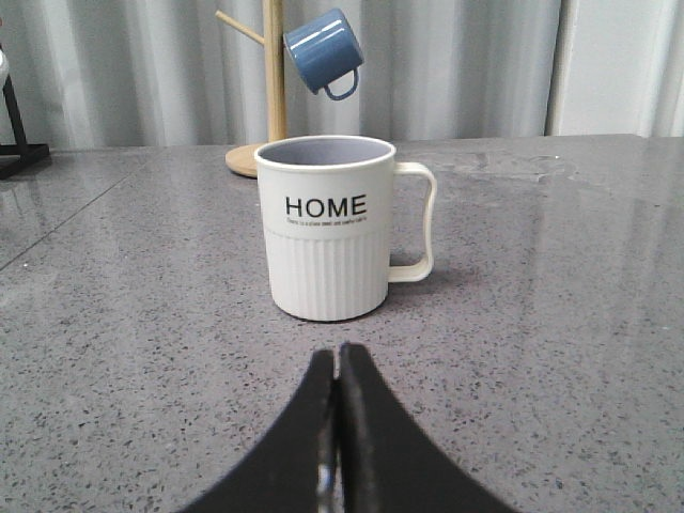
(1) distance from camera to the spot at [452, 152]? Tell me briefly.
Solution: The spot at [452, 152] sits about 0.682 metres away.
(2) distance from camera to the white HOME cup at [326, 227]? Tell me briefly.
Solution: The white HOME cup at [326, 227] sits about 0.287 metres away.
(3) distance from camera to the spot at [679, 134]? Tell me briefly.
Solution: The spot at [679, 134] sits about 0.740 metres away.
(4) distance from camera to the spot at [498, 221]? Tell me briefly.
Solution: The spot at [498, 221] sits about 0.455 metres away.
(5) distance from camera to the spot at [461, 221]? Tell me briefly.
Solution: The spot at [461, 221] sits about 0.457 metres away.
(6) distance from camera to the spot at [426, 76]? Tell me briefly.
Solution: The spot at [426, 76] sits about 0.749 metres away.
